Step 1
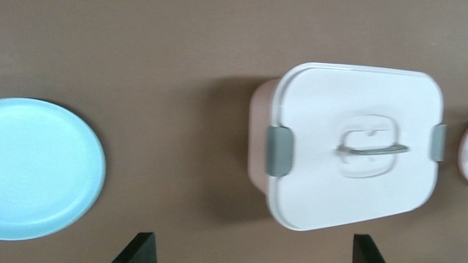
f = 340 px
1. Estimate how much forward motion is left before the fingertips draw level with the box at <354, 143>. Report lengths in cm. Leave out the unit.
32.9
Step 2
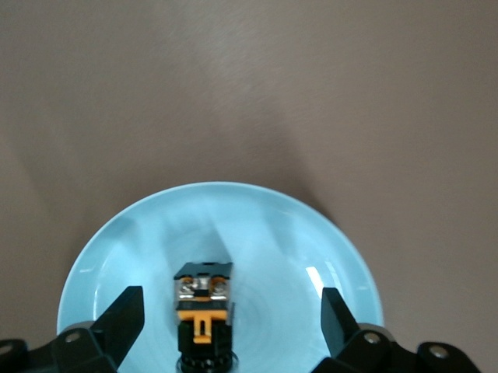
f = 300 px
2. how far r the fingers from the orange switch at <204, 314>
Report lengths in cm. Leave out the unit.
1.9
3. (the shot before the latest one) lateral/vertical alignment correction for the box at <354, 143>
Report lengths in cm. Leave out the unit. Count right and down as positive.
[12.7, -0.8]
